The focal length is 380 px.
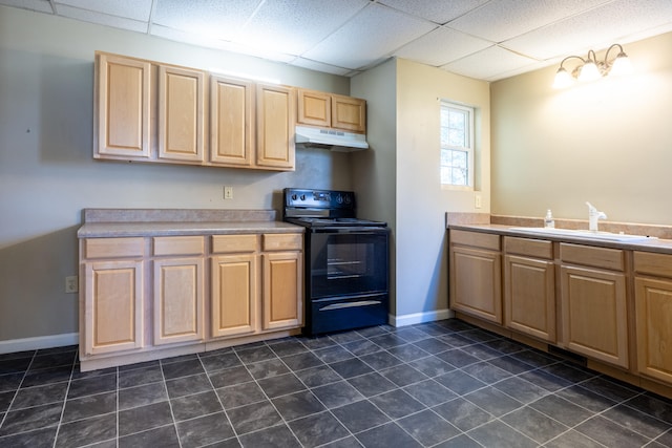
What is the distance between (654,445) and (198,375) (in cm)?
231

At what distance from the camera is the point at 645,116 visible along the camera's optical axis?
107 inches

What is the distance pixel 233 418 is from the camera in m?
1.84

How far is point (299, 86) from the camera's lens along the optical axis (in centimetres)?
354

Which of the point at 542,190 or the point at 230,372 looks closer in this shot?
the point at 230,372

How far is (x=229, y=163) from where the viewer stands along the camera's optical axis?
2.99 meters

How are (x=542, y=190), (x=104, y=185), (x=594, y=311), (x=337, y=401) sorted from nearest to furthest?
(x=337, y=401) → (x=594, y=311) → (x=104, y=185) → (x=542, y=190)

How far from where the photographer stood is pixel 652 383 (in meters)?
2.16

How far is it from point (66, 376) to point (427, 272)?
2743mm

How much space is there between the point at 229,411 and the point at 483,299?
2.19 m

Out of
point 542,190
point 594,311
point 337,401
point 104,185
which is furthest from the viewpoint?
point 542,190

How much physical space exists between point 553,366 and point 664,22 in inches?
91.8

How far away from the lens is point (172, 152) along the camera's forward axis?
2785 millimetres

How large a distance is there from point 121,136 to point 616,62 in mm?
3454

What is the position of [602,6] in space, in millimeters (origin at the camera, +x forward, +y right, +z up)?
(2324, 1618, 1321)

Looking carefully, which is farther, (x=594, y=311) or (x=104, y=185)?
(x=104, y=185)

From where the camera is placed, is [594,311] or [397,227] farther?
[397,227]

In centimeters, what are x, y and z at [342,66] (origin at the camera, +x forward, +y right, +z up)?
(350, 6, 144)

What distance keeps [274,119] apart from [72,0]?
1478 mm

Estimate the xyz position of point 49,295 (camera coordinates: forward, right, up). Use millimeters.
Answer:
(2719, -2034, -508)

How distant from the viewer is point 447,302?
3.58m

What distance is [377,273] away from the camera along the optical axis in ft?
10.7

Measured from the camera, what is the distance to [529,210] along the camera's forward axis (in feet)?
11.5
